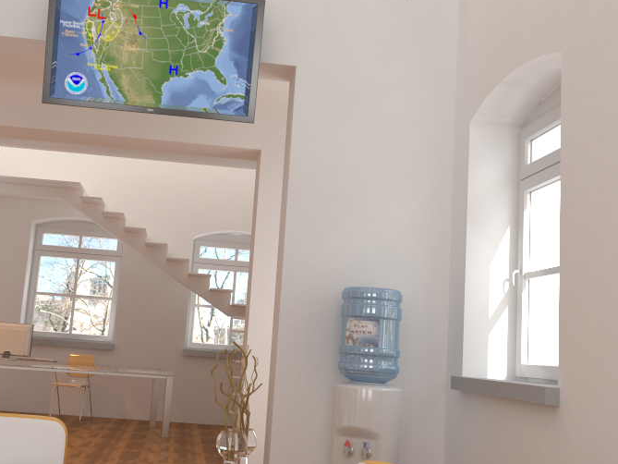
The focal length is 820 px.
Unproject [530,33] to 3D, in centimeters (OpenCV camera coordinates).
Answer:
(120, -108, 450)

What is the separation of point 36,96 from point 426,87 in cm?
398

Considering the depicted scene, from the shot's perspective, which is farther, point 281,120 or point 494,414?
point 281,120

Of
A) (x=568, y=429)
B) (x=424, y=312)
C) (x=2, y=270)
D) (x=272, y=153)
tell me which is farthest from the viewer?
(x=2, y=270)

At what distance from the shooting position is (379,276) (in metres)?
5.46

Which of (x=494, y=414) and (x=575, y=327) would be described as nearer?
(x=575, y=327)

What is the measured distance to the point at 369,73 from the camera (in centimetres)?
564

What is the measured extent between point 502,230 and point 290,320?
1.47 m

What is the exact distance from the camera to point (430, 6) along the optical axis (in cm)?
578

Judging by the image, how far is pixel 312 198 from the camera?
5.46m

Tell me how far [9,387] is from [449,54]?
805 cm

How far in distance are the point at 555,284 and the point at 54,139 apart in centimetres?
507

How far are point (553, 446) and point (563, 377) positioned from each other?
0.33 meters

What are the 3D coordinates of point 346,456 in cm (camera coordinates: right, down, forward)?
(22, 131, 486)

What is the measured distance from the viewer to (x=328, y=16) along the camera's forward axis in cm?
565

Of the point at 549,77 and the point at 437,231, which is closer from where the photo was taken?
the point at 549,77

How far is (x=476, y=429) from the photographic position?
4.84 meters

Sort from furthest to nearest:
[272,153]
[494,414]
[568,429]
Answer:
[272,153] > [494,414] > [568,429]

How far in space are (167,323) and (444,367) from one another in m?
6.69

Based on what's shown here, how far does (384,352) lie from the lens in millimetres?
4955

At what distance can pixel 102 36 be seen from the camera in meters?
5.21

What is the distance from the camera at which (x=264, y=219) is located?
25.8 feet

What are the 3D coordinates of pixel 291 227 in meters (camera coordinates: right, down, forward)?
(-0.12, -0.03, 5.41)
